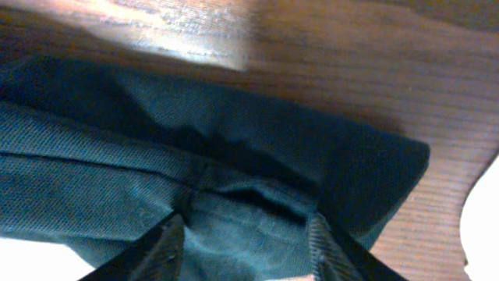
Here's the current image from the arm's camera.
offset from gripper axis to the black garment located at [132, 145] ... left 40 mm, up 32 mm
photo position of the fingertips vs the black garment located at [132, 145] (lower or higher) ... lower
